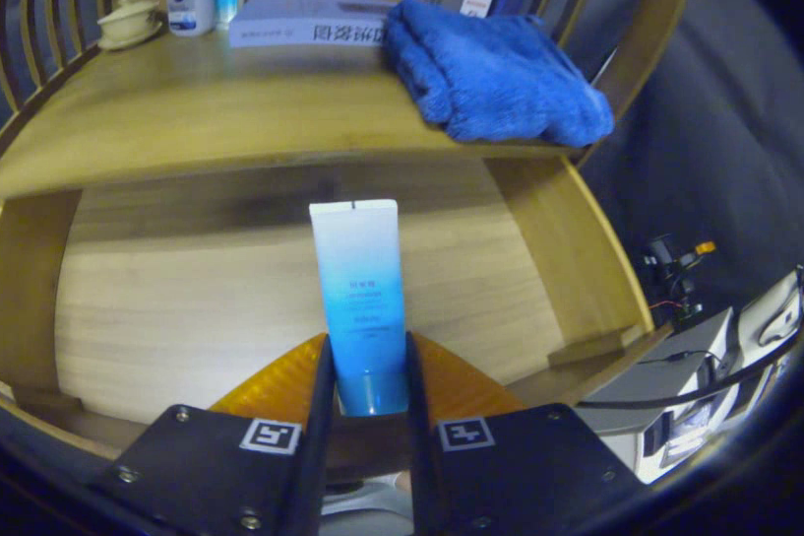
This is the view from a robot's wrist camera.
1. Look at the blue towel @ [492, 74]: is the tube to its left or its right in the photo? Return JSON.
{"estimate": "left"}
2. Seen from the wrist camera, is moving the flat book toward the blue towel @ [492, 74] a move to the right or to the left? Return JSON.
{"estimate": "right"}
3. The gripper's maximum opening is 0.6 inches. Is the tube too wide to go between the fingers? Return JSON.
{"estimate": true}
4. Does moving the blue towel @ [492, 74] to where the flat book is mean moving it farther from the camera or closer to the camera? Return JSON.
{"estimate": "farther"}
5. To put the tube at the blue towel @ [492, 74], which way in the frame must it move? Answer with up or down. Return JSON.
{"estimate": "up"}
